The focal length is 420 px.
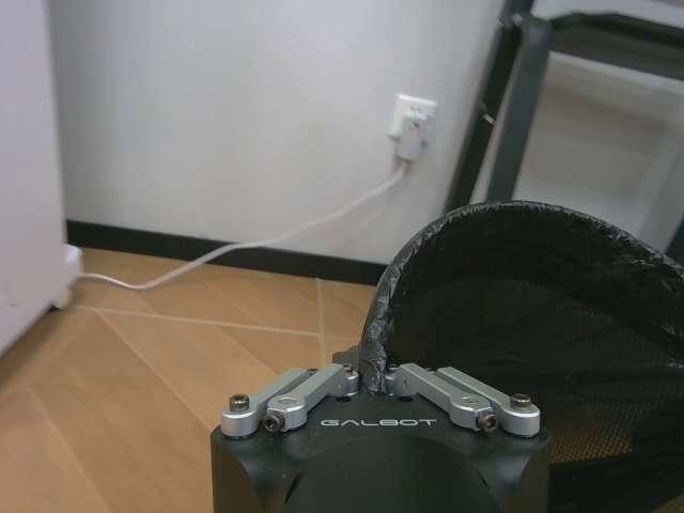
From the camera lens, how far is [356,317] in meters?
0.879

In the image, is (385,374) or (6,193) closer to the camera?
(385,374)

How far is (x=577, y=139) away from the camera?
3.013 feet

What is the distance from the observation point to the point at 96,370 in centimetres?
61.0

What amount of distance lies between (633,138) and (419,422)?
3.480 feet

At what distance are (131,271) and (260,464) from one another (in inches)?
34.09

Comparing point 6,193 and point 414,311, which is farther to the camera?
point 6,193

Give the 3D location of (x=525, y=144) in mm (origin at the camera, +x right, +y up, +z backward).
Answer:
(273, 181, -635)

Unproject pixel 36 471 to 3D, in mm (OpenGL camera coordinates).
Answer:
(-341, -229, -459)

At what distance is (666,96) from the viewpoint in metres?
0.893

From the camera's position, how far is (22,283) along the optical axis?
55.4 centimetres

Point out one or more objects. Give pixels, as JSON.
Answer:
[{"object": "mesh wall", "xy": [534, 322]}]

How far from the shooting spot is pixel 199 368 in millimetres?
656

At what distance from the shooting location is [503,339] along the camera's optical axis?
0.263 meters

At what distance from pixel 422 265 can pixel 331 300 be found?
2.302ft

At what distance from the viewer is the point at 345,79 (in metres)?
0.827

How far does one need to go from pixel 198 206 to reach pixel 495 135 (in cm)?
65.7

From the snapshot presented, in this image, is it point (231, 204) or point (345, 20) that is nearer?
point (345, 20)
